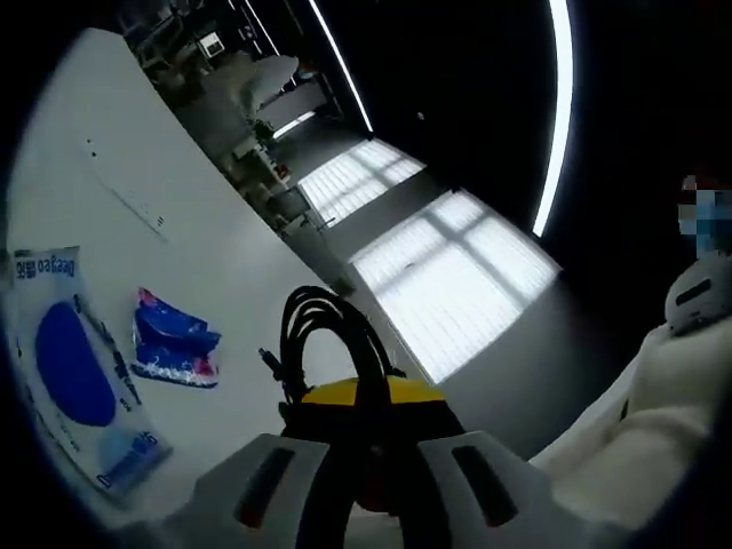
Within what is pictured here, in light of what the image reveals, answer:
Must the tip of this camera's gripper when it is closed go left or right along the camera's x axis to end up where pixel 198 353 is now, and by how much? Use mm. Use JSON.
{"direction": "left", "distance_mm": 227}

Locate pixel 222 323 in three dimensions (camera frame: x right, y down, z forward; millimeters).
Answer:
(-259, 88, 350)

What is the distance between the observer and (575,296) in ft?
5.951

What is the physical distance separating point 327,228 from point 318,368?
9.473 ft

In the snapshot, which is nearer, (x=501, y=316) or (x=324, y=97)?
(x=501, y=316)

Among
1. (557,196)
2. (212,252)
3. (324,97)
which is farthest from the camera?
(324,97)

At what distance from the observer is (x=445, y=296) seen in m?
2.376

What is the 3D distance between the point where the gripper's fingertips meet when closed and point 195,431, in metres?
0.229

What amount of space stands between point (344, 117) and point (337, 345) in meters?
5.648

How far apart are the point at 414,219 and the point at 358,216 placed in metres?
0.772

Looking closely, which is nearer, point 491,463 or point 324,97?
point 491,463

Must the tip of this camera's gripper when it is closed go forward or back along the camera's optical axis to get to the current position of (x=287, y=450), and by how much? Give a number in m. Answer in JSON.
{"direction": "back", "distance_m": 0.073}

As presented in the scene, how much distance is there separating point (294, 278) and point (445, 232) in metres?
2.204

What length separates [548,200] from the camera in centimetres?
157.3

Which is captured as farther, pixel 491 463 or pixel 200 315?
pixel 200 315

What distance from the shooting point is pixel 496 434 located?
1.503 meters

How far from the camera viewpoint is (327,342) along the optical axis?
0.821 m

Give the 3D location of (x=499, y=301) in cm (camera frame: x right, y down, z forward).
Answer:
(124.2, 29.0, 214.6)

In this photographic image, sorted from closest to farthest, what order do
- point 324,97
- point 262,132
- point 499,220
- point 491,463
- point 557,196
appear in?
point 491,463 < point 557,196 < point 499,220 < point 262,132 < point 324,97

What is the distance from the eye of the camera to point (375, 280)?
8.986 ft

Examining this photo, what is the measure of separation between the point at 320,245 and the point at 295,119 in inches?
196.11

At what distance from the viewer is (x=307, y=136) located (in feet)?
17.074

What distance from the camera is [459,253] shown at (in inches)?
100.59

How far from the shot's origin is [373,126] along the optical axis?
13.179ft

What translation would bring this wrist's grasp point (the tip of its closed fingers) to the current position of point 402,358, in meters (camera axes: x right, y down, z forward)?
(0.271, 0.762, 2.034)

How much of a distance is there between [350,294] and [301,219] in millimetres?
1259

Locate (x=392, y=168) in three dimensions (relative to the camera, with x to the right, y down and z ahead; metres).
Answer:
(0.319, -1.694, 3.708)
